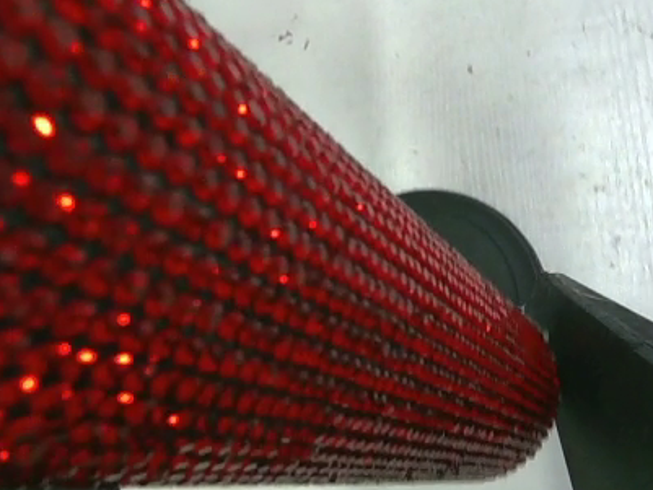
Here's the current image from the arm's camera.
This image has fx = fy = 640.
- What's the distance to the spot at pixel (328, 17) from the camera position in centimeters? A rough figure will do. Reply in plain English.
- In camera coordinates, the spot at pixel (328, 17) has a depth of 35cm.
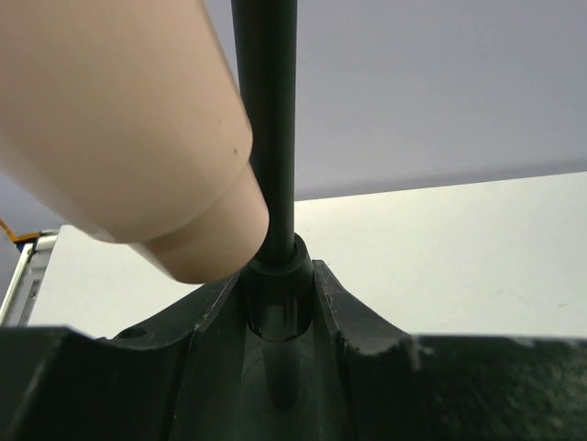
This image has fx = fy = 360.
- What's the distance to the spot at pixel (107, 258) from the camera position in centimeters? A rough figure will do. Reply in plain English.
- In camera coordinates, the spot at pixel (107, 258) has a depth of 43cm.
